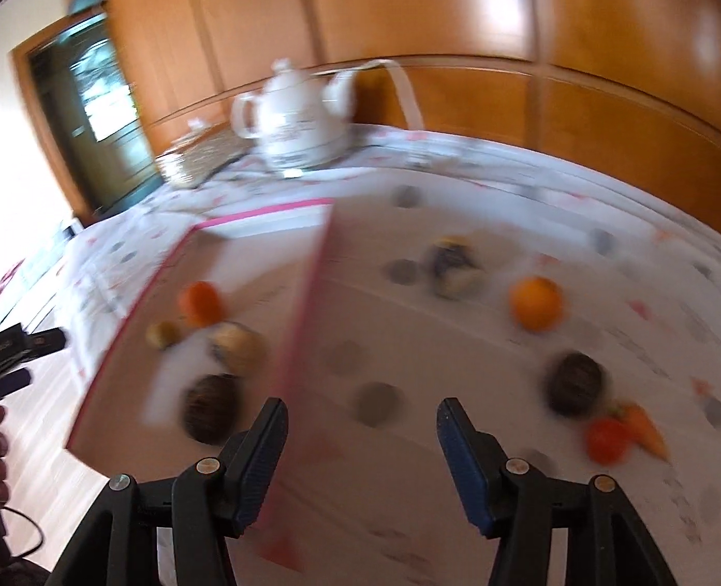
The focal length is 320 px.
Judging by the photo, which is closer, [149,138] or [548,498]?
[548,498]

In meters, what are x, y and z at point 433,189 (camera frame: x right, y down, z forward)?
(0.079, -0.114, 0.331)

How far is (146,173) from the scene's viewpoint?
3232mm

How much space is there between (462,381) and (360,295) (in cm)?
10.5

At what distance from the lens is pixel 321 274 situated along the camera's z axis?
0.901 ft

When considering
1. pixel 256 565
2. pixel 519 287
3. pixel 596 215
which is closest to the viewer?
pixel 256 565

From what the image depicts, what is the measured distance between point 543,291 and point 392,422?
13.3cm

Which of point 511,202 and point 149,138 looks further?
point 149,138

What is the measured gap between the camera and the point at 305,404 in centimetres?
18.8

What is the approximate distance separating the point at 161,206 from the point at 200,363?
505mm

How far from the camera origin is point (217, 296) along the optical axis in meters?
0.240

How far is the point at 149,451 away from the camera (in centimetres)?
17.2

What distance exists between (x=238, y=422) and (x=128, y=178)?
4348 millimetres

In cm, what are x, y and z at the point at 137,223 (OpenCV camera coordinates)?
(-46.0, -15.4, 53.1)

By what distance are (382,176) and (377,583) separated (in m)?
0.371

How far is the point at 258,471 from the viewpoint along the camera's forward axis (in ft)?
0.250

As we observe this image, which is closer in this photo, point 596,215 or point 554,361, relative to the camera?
point 554,361

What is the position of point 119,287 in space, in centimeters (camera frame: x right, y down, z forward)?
(-33.7, -1.6, 35.3)

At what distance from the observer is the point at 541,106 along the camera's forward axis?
328 millimetres

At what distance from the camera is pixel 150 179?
323.0cm

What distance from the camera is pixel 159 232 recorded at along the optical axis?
1.497ft

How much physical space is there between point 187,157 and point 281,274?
463mm

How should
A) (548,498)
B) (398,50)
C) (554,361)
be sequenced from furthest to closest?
(398,50) → (554,361) → (548,498)
